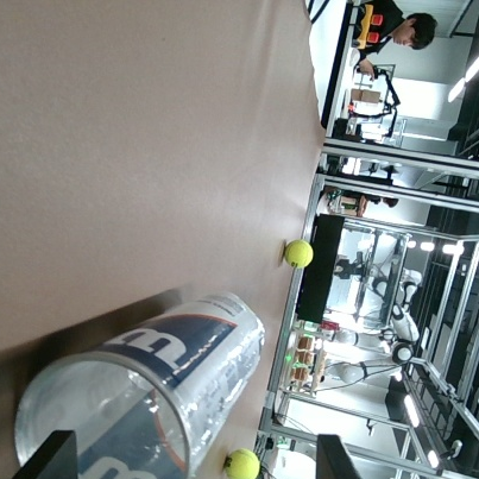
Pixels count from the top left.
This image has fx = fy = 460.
- end effector advance needed to reach the can: 7.9 cm.
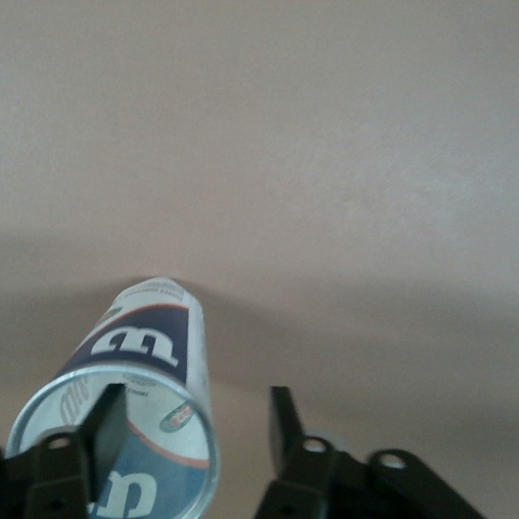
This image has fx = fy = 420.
- end effector advance needed to reach the can: 1.6 cm.
